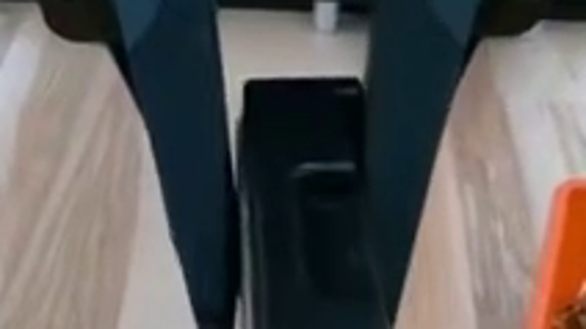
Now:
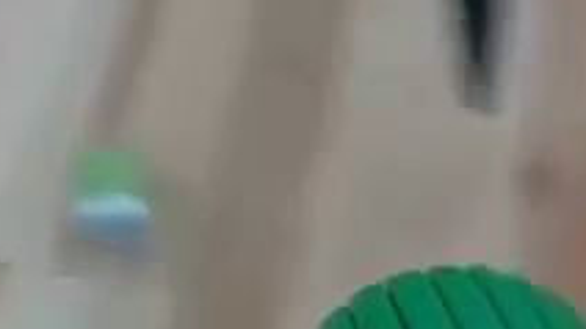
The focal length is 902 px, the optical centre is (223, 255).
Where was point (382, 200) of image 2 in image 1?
out of view
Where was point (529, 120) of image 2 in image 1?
out of view
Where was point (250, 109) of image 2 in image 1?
out of view
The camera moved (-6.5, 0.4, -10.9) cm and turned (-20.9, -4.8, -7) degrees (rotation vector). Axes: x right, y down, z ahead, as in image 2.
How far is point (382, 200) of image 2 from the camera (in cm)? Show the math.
Match in image 1: out of view, so can't triangulate
Depth ≈ 39.1 cm
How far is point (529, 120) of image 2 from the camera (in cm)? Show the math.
Match in image 1: out of view, so can't triangulate
Depth ≈ 40.8 cm
